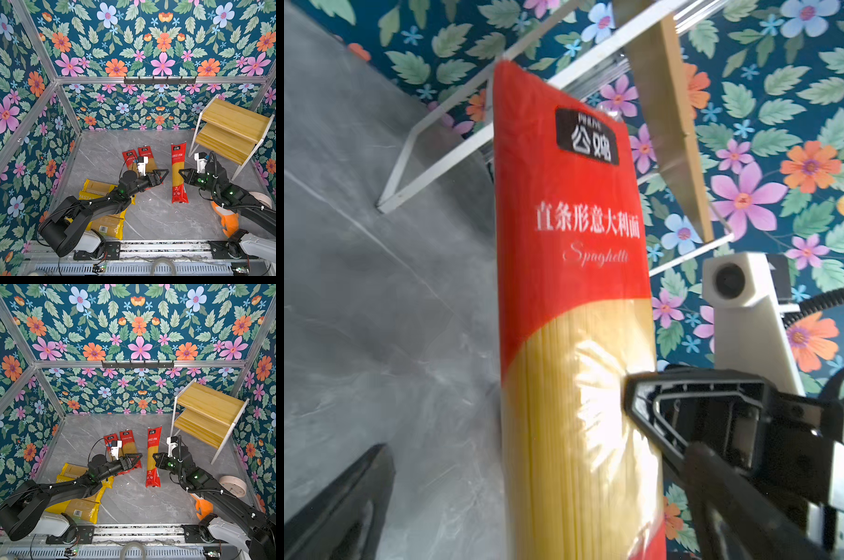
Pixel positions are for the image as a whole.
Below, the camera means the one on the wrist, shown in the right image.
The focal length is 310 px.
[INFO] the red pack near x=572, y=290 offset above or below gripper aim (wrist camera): up 2.1 centimeters
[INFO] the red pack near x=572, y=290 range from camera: 14.2 centimeters
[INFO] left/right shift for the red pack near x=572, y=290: right 1.5 centimeters
